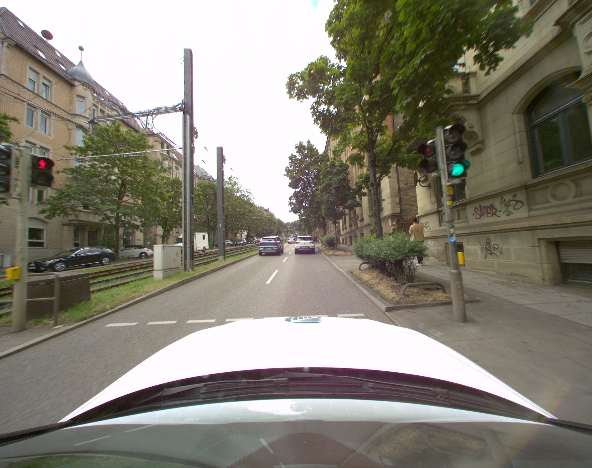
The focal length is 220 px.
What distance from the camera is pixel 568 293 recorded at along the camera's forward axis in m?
4.25

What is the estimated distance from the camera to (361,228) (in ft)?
64.6

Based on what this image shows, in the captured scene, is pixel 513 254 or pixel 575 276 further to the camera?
pixel 513 254

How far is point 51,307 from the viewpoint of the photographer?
4.18 m

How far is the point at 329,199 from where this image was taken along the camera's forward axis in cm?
1493

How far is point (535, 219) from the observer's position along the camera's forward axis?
194 inches

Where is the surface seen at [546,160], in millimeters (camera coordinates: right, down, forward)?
(5819, -1676, 5227)

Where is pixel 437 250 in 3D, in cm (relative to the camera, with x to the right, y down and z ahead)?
(544, 71, 877)

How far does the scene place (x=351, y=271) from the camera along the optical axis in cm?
821

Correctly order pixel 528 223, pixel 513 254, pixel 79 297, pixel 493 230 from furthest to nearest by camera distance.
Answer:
pixel 493 230 > pixel 513 254 > pixel 528 223 > pixel 79 297

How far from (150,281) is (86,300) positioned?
2.62m

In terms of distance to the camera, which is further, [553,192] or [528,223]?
[528,223]

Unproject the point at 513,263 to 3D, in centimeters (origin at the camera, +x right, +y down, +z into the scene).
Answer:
(540, 76, 561)

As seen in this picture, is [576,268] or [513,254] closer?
[576,268]

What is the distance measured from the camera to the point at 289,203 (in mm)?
25172

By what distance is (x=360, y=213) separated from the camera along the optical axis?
20.3m

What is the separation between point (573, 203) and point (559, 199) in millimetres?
265

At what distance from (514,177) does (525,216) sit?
0.99 metres

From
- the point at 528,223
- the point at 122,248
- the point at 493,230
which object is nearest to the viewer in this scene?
the point at 528,223

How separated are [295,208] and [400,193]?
13.1 m

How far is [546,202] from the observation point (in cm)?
488

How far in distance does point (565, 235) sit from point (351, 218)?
18.9 m

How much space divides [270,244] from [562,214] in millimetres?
14766
